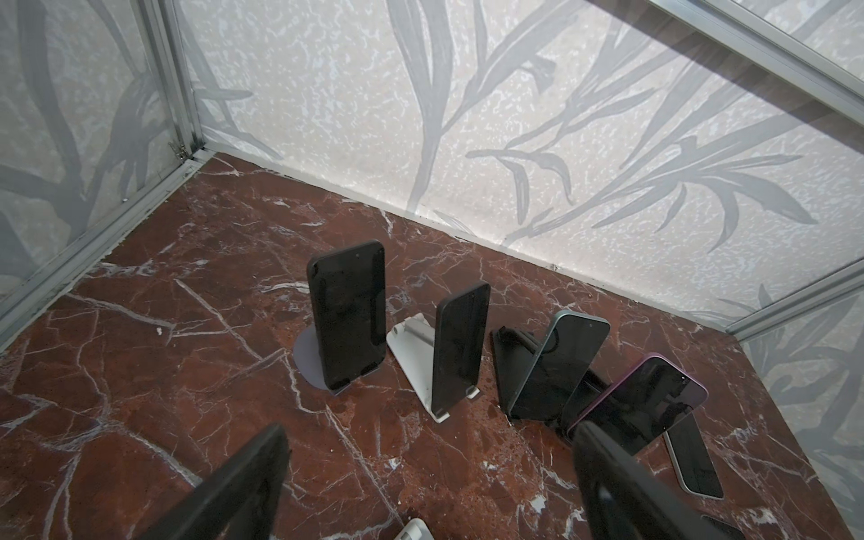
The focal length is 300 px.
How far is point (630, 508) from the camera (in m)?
0.069
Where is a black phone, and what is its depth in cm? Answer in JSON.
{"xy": [346, 272], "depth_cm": 26.5}
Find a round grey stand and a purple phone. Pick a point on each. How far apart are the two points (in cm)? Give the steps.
Round grey stand: at (307, 357), depth ~ 35.4 cm
Purple phone: at (655, 396), depth ~ 33.6 cm
Gap in the image plane ~ 39.6 cm
Depth gap = 35.4 - 33.6 = 1.8 cm
Distance = sqrt(gap in the image plane**2 + depth gap**2) = sqrt(39.6**2 + 1.8**2) = 39.6 cm
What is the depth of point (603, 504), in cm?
8.1
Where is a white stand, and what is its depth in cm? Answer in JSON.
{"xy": [412, 334], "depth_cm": 38.9}
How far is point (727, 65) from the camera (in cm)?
38.8
